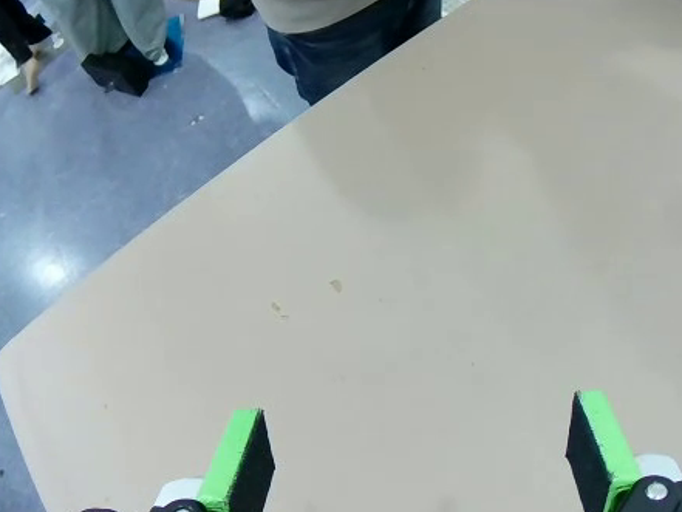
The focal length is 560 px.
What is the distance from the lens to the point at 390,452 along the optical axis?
42.9 centimetres

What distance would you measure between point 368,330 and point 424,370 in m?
0.060

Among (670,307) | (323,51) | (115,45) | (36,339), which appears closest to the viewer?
(670,307)

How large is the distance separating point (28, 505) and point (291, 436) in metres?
1.389

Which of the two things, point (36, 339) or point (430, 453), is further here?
point (36, 339)

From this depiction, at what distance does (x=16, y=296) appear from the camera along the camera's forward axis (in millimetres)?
1666

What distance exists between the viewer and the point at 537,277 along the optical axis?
45.9cm

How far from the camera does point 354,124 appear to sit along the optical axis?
0.567 meters

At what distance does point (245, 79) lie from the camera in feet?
6.014

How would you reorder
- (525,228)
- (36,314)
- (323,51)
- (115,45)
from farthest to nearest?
(115,45), (36,314), (323,51), (525,228)

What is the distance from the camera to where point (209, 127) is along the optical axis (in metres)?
1.770

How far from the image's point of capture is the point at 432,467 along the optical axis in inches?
16.42

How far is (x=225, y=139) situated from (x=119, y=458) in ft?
4.559

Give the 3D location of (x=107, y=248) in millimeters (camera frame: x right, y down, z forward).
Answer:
(-735, -19, 1660)

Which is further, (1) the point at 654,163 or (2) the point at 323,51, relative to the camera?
(2) the point at 323,51

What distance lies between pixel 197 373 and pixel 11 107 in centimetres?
219.7

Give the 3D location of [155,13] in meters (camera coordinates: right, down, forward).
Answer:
(-0.694, -0.890, 1.860)

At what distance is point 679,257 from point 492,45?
0.304 metres

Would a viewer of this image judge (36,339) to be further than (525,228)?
Yes

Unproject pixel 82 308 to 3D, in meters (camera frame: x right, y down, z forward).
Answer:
(-0.274, 0.058, 0.550)

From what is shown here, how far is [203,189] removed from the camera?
0.575 m

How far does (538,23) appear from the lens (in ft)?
1.877

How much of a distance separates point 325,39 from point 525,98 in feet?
1.051
